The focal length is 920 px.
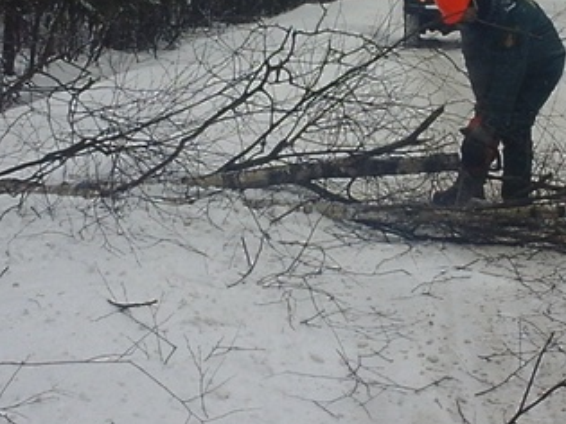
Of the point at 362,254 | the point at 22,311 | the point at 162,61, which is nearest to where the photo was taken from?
the point at 22,311

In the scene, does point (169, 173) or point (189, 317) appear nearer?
point (189, 317)

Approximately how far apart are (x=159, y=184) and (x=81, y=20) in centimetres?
674

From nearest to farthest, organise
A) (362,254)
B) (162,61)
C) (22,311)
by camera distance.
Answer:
(22,311)
(362,254)
(162,61)

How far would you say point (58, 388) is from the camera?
324 cm

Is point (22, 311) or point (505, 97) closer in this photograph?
point (22, 311)

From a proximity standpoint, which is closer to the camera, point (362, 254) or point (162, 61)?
point (362, 254)

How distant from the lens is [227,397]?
11.0 feet

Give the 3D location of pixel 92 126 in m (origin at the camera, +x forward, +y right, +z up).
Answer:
(6.01, -1.19, 0.56)

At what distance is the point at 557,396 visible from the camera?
3398mm

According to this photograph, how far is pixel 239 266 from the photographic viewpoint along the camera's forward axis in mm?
4411

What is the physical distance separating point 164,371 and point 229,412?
322 millimetres

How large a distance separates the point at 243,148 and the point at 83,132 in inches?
36.5

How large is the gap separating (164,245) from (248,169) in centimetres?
84

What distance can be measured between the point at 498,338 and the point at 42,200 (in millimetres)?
2432

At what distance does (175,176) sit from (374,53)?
1443 millimetres

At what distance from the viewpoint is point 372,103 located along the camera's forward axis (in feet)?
17.5

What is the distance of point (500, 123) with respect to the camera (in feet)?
16.9

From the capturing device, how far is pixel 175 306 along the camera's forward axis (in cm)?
392

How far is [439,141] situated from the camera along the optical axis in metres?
5.34

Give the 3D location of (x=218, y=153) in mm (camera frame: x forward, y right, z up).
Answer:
(5345, -360, 342)

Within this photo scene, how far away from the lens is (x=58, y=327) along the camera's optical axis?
3.61 m

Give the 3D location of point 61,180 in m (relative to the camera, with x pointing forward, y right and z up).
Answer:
(5.07, -1.15, 0.18)
